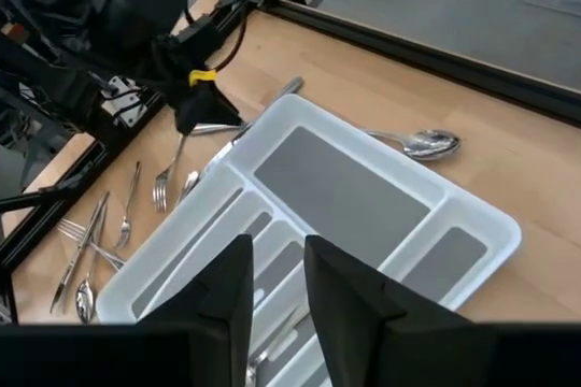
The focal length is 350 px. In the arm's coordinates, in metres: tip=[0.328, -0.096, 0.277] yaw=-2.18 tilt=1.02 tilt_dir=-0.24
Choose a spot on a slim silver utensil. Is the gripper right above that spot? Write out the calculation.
Slim silver utensil: at (298, 313)
Spot straight below the gripper: (416, 356)
Offset right in the image ~ -0.104 m
Offset up in the image ~ 0.047 m
Image right, in the arm's axes = (cos(yaw), sin(yaw)) = (cos(-2.18), sin(-2.18)) = (-0.572, -0.820)
Image up, in the arm's axes = (-sin(yaw), cos(yaw)) = (0.820, -0.572)
Move = offset right * image right + offset up * image up = -0.104 * (-0.572, -0.820) + 0.047 * (0.820, -0.572) = (0.098, 0.058) m
New position = tip + move = (0.328, -0.096) + (0.098, 0.058) = (0.426, -0.038) m
Length of the move = sqrt(0.098**2 + 0.058**2) = 0.114 m
Lined up (within 0.02 m)? 0.114 >= 0.02, so no
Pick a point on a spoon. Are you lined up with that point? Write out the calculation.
Spoon: at (433, 144)
Spot straight below the gripper: (416, 356)
Offset right in the image ~ 0.068 m
Offset up in the image ~ 0.201 m
Image right, in the arm's axes = (cos(yaw), sin(yaw)) = (cos(-2.18), sin(-2.18)) = (-0.572, -0.820)
Image up, in the arm's axes = (-sin(yaw), cos(yaw)) = (0.820, -0.572)
Move = offset right * image right + offset up * image up = 0.068 * (-0.572, -0.820) + 0.201 * (0.820, -0.572) = (0.126, -0.171) m
New position = tip + move = (0.328, -0.096) + (0.126, -0.171) = (0.454, -0.267) m
Length of the move = sqrt(0.126**2 + (-0.171)**2) = 0.212 m
Lined up (within 0.02 m)? 0.212 >= 0.02, so no
